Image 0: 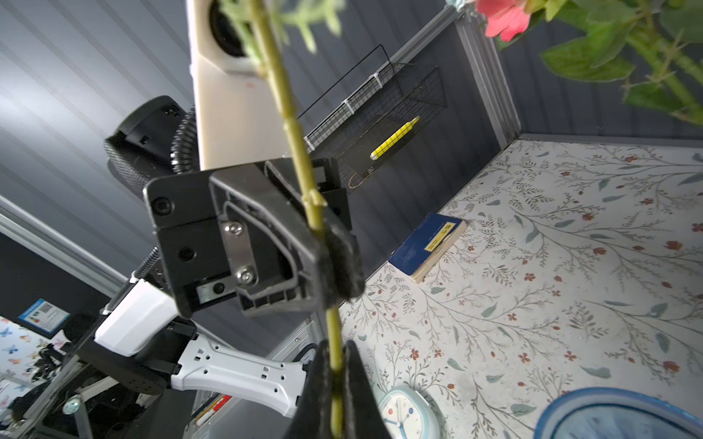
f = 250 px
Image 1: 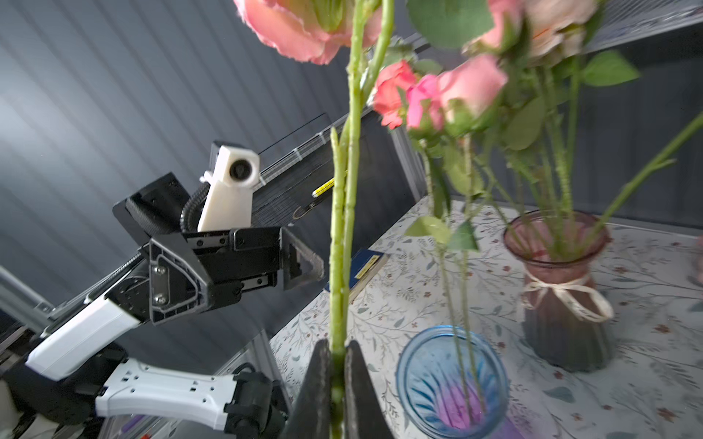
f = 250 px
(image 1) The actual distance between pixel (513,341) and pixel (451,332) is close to 25.8cm.
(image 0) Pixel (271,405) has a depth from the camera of 39.5cm.
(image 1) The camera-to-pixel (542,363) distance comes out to 38.5cm.
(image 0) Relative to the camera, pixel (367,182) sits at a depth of 68.3cm.
